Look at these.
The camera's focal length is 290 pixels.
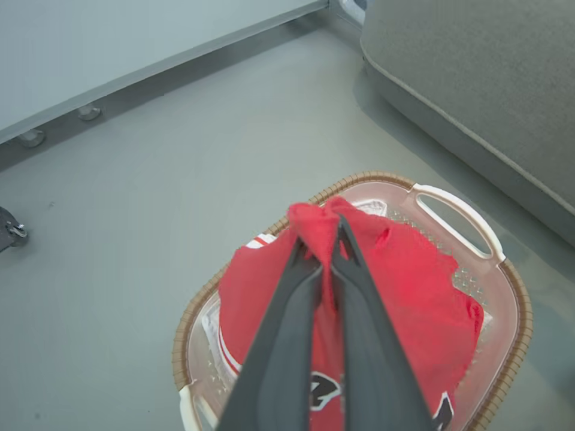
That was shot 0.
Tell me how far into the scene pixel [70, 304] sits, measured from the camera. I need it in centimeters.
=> 38.7
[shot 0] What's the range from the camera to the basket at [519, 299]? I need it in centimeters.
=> 23.8
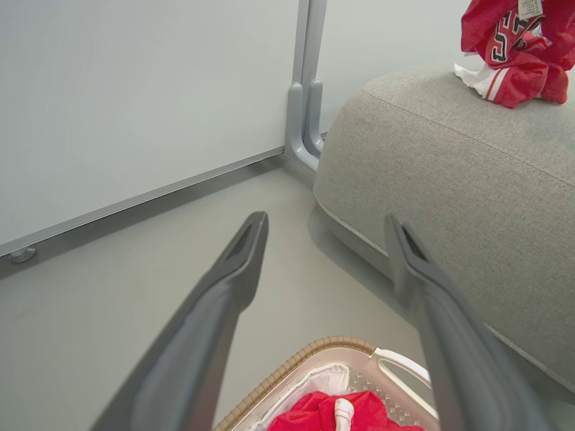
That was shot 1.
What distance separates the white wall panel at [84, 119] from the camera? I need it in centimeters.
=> 41.7
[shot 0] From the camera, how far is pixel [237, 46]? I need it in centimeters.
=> 63.1
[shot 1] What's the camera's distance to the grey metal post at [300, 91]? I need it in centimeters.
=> 63.7
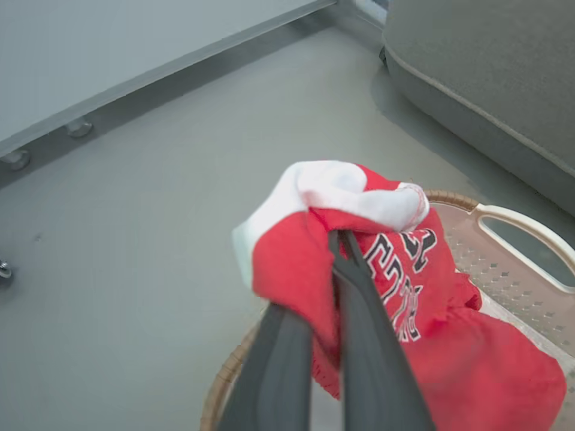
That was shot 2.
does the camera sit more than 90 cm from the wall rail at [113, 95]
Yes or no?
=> no
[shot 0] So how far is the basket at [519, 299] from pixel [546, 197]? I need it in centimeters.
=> 15.9
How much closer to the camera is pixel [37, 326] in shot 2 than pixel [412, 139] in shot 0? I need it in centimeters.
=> 17.7
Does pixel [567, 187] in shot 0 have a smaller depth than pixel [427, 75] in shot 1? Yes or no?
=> yes
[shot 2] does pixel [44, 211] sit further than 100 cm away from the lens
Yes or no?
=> no
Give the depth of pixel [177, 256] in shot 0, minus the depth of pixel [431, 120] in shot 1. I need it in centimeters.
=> 6.6
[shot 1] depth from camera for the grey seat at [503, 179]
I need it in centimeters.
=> 29.8
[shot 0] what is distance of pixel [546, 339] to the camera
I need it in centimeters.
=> 32.9
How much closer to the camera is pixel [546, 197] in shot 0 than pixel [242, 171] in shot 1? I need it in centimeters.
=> 41.6
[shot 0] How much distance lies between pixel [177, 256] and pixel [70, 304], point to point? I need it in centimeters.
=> 13.6
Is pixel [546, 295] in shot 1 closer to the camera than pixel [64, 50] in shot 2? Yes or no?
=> yes
